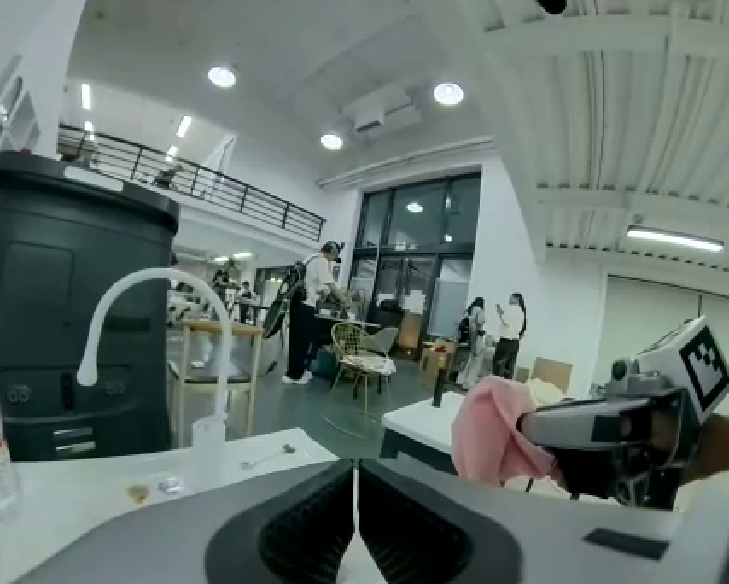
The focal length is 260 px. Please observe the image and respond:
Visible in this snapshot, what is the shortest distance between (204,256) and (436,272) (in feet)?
17.731

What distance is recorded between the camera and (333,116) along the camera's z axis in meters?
5.470

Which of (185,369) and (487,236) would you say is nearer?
(185,369)

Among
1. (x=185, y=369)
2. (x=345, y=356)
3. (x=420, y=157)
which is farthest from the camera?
(x=420, y=157)

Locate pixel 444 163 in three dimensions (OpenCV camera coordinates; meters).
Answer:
(1.769, -2.895, 5.453)

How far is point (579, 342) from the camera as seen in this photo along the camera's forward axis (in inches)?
146.45

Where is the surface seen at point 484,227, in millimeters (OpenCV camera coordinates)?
(2424, -1351, 5041)

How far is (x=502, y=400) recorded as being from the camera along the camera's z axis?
7.35 inches

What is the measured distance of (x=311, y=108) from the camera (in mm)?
5215

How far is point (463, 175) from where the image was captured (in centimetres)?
567.9

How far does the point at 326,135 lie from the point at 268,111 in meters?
1.457

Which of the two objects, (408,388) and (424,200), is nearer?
(408,388)

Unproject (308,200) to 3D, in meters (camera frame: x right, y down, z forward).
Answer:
(-1.648, -2.754, 7.507)

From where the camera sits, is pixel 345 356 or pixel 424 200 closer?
pixel 345 356

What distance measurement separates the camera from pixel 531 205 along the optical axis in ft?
9.287

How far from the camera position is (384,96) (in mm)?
4652

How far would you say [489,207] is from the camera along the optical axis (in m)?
4.973

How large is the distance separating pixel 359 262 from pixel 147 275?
7114mm

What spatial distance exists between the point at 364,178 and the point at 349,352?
618.9cm

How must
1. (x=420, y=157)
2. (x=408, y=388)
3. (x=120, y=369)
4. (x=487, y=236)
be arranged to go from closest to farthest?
(x=120, y=369) → (x=408, y=388) → (x=487, y=236) → (x=420, y=157)

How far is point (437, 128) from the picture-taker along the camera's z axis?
5.190 meters

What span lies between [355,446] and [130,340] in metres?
1.485

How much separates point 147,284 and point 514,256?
17.583 ft
